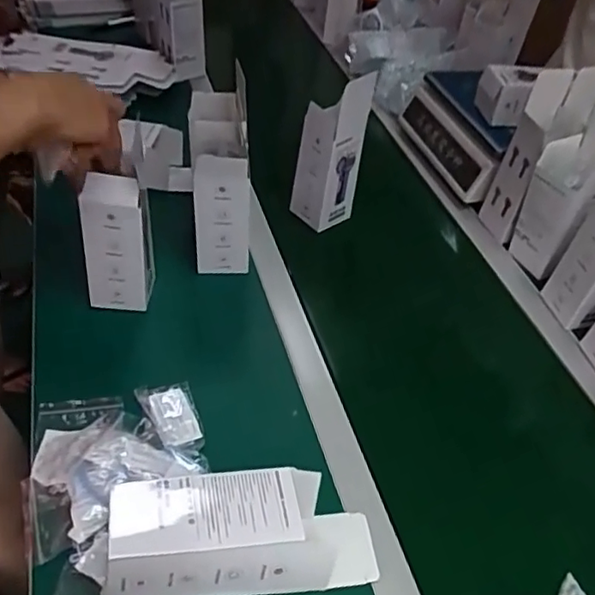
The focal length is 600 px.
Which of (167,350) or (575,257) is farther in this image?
(167,350)

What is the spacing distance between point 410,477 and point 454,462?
3.43 inches

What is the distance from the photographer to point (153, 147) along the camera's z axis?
94.3 centimetres

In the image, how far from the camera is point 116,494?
566 millimetres

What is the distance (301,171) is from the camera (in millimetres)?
882

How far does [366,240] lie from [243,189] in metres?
0.522

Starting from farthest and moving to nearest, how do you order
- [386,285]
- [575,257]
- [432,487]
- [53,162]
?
[386,285], [432,487], [575,257], [53,162]

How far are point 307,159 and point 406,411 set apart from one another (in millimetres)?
528

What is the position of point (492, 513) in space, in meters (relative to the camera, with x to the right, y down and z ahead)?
(0.309, 0.342, 0.955)

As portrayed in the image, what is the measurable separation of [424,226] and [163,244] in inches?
19.68

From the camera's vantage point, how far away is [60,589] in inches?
20.93

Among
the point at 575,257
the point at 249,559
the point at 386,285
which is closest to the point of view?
the point at 249,559

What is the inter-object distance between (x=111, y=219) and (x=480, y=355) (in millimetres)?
700

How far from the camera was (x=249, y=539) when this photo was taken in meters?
0.505

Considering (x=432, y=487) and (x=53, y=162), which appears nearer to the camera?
(x=53, y=162)

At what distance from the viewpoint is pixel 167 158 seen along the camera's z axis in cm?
97.9

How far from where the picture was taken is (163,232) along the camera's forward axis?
0.952m

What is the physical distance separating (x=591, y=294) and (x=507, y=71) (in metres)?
0.379

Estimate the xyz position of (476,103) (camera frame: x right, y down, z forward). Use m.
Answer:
(0.297, -0.323, 1.003)

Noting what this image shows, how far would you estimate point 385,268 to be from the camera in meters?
1.195

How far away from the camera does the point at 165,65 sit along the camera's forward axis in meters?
1.153

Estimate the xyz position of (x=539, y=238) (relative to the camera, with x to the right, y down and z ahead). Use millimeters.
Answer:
(345, -84, 860)
